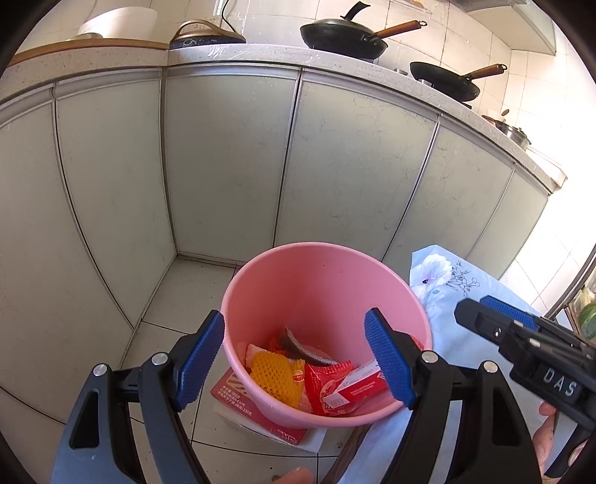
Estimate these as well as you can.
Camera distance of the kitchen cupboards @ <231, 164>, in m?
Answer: about 0.60 m
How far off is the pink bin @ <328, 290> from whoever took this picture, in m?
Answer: about 0.34 m
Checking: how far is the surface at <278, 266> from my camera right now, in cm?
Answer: about 29 cm
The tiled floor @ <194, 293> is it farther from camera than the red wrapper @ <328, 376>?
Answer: yes
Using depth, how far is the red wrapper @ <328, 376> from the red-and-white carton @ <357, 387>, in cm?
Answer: about 8 cm
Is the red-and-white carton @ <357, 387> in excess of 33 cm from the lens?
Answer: no
